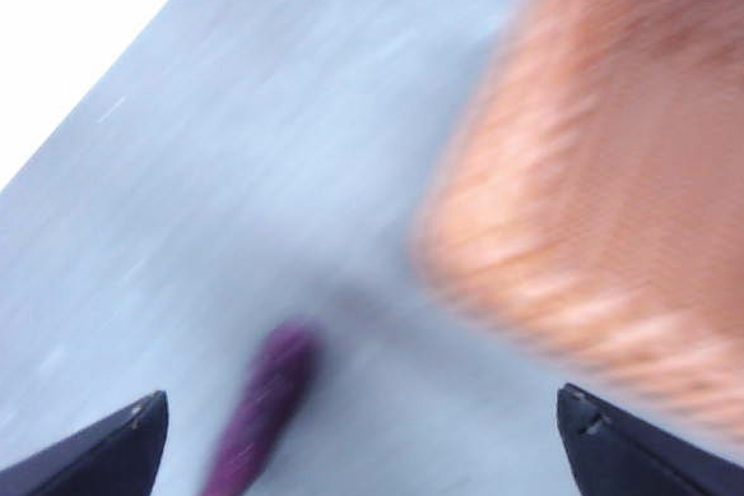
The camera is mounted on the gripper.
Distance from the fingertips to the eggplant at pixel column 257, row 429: 275 mm.
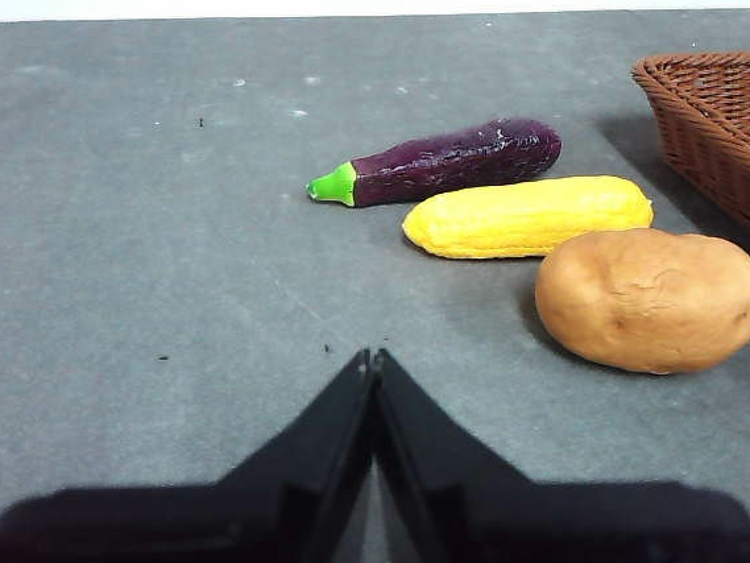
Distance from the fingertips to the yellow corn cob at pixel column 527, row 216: 208 mm.
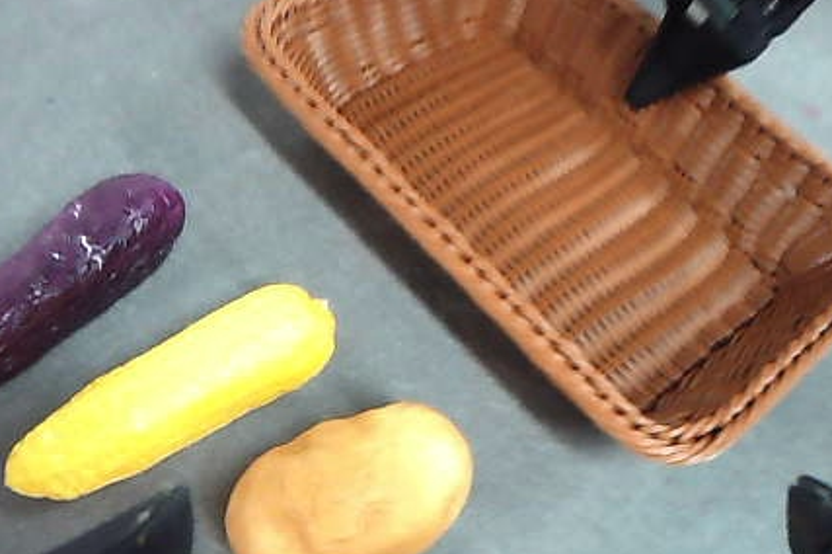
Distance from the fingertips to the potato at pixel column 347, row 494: 190 mm.
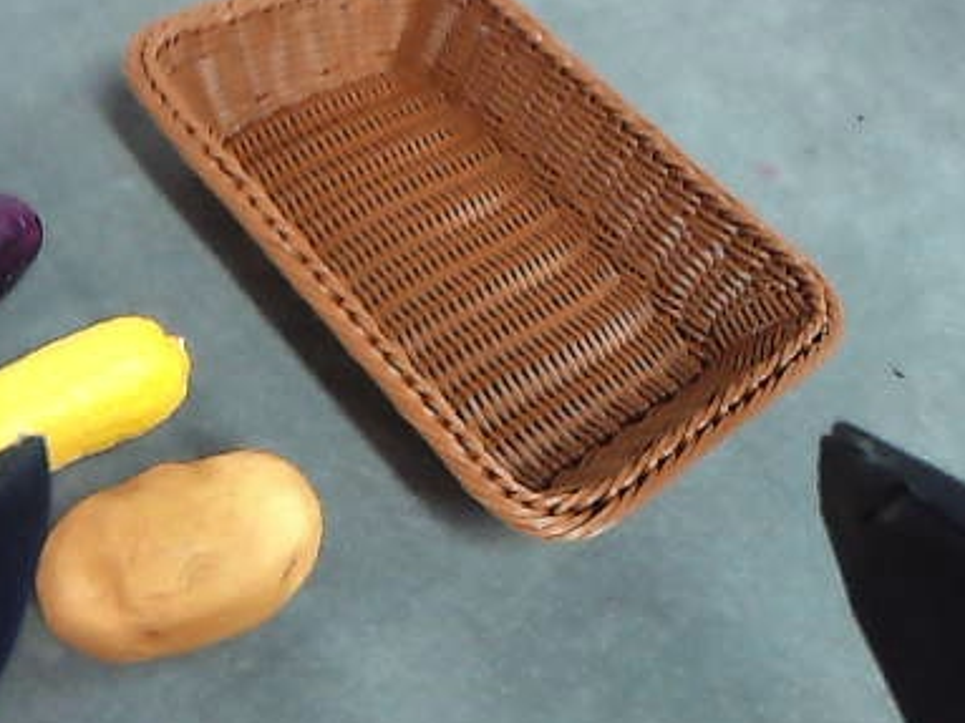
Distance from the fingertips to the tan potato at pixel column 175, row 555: 255 mm.
